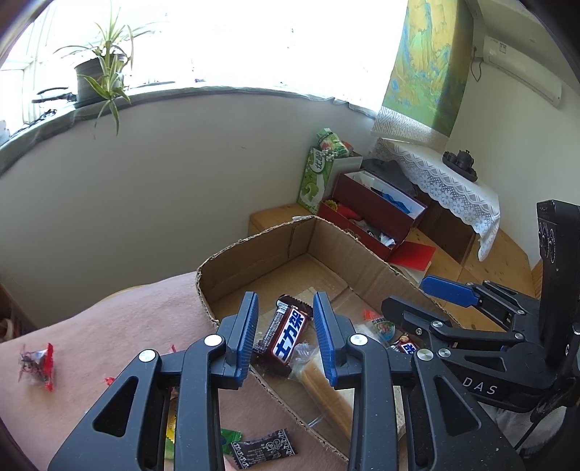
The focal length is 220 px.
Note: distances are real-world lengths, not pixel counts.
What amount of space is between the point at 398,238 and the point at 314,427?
0.640 meters

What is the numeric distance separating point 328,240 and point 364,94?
32.48 inches

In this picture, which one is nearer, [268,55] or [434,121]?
[268,55]

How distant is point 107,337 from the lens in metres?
0.162

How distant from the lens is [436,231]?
3.783ft

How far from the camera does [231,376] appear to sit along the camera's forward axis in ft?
0.217

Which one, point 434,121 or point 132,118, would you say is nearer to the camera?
point 132,118

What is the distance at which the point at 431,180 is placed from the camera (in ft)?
2.690

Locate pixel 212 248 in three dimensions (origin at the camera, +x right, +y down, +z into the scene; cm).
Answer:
(-26.5, 3.0, 77.8)

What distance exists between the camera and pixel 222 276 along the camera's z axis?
22.0 centimetres

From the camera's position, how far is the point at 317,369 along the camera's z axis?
0.147 metres

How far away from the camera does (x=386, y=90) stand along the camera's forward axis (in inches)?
28.71

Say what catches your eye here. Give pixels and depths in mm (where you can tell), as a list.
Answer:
- windowsill [181,93]: 396 mm
- window [225,46]

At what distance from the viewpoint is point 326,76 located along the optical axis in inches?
53.66

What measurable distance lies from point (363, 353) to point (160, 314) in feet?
0.695

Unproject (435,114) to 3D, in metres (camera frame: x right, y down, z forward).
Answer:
(1.057, -0.890, 1.120)

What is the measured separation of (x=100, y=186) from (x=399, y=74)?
1197 mm

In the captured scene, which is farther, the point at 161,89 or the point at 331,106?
the point at 331,106
